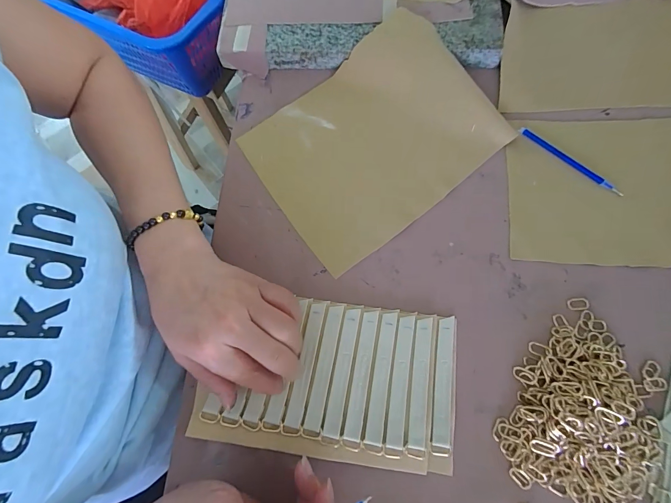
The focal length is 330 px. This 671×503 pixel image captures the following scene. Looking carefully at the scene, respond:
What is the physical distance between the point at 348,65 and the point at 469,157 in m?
0.161

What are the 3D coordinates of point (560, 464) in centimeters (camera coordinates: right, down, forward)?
(16.9, 16.0, 24.4)

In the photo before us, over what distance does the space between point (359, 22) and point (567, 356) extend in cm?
37.6

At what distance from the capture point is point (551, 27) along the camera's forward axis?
0.355 metres

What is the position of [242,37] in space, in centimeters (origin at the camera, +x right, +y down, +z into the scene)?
(-9.9, -22.8, 34.7)

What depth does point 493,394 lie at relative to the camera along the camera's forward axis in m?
0.265

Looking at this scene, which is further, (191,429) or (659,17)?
(659,17)

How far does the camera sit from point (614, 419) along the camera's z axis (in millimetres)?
240

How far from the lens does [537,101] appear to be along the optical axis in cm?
33.6

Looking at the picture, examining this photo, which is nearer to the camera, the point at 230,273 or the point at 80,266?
the point at 80,266

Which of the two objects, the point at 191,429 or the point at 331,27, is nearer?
the point at 191,429

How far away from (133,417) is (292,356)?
0.488ft

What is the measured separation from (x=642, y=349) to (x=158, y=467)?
0.431 meters

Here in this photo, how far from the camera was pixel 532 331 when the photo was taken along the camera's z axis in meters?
0.277

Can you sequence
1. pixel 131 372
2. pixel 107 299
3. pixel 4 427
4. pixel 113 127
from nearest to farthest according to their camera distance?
1. pixel 4 427
2. pixel 107 299
3. pixel 131 372
4. pixel 113 127

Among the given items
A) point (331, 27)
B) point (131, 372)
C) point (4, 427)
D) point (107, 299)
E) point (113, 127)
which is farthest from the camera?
point (331, 27)

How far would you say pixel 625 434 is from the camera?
9.49 inches

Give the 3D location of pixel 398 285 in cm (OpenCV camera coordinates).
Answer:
(5.8, 3.1, 29.7)

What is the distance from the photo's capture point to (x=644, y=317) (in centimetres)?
27.5

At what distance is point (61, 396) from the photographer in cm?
19.4

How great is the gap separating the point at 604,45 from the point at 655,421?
0.368 m

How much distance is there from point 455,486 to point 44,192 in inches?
13.47

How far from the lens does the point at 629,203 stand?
0.991ft
